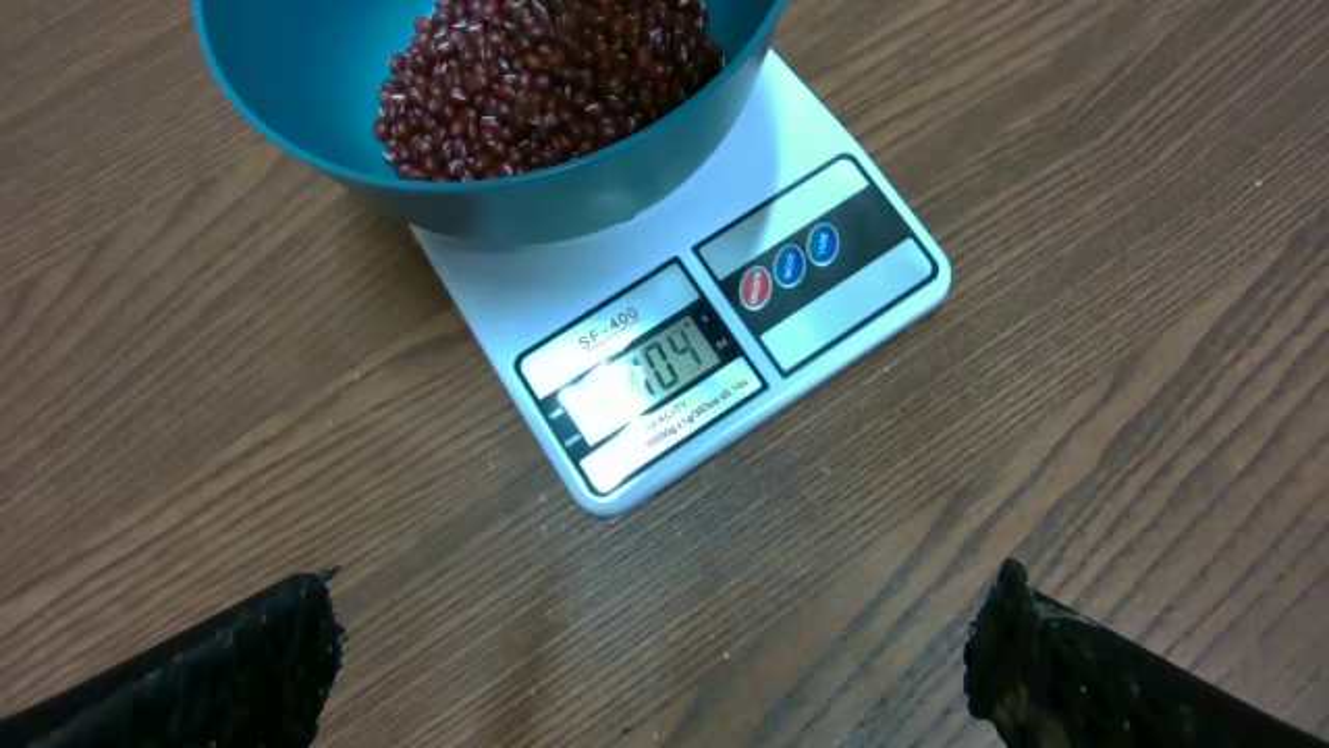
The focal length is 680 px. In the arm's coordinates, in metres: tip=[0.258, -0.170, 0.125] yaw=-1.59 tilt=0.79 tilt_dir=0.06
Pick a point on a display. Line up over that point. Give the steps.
Display: pixel (661, 364)
Going straight down, the gripper lands at: (697, 613)
Gap right in the image ≈ -0.012 m
Gap up in the image ≈ 0.080 m
Image right, in the arm's axes = (cos(yaw), sin(yaw)) = (cos(-1.59), sin(-1.59)) = (-0.019, -1.000)
Image up, in the arm's axes = (-sin(yaw), cos(yaw)) = (1.000, -0.019)
Move = gap right × image right + gap up × image up = -0.012 × (-0.019, -1.000) + 0.080 × (1.000, -0.019) = (0.080, 0.010) m
Target = tip + move = (0.258, -0.170) + (0.080, 0.010) = (0.338, -0.160) m
Distance to move = √(0.080² + 0.010²) = 0.081 m
Lined up already (within 0.02 m)? 0.081 ≥ 0.02, so no
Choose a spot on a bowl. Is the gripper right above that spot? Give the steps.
Bowl: pixel (297, 52)
Going straight down, the gripper lands at: (697, 613)
Gap right in the image ≈ -0.121 m
Gap up in the image ≈ 0.165 m
Image right, in the arm's axes = (cos(yaw), sin(yaw)) = (cos(-1.59), sin(-1.59)) = (-0.019, -1.000)
Image up, in the arm's axes = (-sin(yaw), cos(yaw)) = (1.000, -0.019)
Move = gap right × image right + gap up × image up = -0.121 × (-0.019, -1.000) + 0.165 × (1.000, -0.019) = (0.167, 0.118) m
Target = tip + move = (0.258, -0.170) + (0.167, 0.118) = (0.425, -0.052) m
Distance to move = √(0.167² + 0.118²) = 0.204 m
Lined up (within 0.02 m)? 0.204 ≥ 0.02, so no
